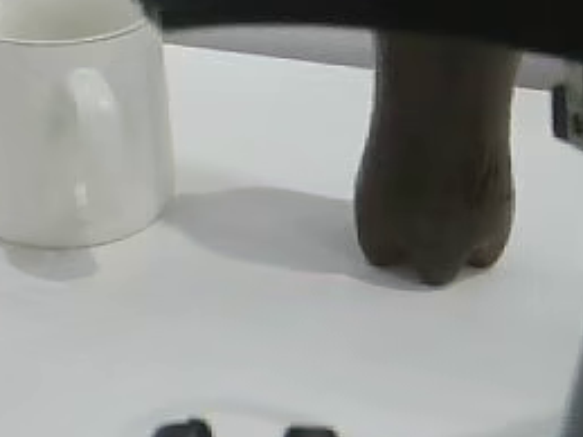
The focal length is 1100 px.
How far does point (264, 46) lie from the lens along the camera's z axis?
0.665m

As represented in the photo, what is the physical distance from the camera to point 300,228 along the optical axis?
467mm

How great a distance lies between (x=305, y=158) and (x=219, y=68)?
0.412 feet

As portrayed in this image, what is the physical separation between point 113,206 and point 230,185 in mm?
75

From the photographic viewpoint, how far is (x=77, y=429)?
0.346m

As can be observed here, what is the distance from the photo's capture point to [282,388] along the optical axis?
1.212ft

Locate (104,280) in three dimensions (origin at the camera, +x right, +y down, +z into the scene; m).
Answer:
(-0.073, 0.024, 0.426)

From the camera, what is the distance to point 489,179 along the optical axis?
0.416m

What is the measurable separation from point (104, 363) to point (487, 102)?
0.538 ft

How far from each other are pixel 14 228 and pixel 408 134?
162mm

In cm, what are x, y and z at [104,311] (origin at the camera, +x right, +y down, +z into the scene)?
(-6.9, 3.5, 40.5)

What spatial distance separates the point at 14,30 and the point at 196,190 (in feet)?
0.346

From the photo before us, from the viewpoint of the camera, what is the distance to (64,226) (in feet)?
1.433

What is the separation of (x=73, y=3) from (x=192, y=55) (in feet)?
0.579

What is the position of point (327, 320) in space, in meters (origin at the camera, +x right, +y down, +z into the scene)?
(0.013, 0.037, 0.407)

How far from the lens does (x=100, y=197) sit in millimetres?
435

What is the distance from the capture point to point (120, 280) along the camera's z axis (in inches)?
16.78

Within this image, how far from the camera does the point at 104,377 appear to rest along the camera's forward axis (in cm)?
37.1
